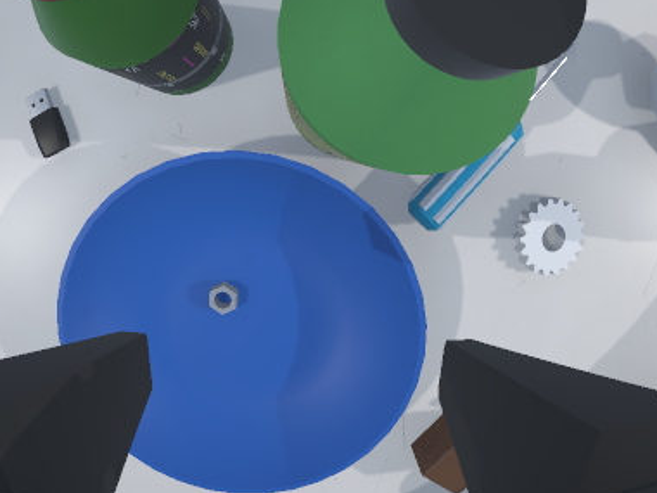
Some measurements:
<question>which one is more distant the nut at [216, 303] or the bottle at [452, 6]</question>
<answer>Farther: the nut</answer>
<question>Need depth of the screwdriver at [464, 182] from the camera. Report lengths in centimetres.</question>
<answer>Somewhere near 20.1 centimeters.</answer>
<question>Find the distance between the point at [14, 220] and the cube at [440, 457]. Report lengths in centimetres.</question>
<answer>About 25.8 centimeters.</answer>
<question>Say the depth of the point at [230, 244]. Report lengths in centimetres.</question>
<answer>The point at [230, 244] sits about 21.5 centimeters away.</answer>
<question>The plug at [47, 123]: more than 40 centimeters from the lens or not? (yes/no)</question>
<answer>no</answer>
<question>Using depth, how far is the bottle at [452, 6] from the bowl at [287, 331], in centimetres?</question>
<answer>About 19.0 centimeters.</answer>
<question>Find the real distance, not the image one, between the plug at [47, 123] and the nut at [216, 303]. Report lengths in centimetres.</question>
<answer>~12.3 centimeters</answer>
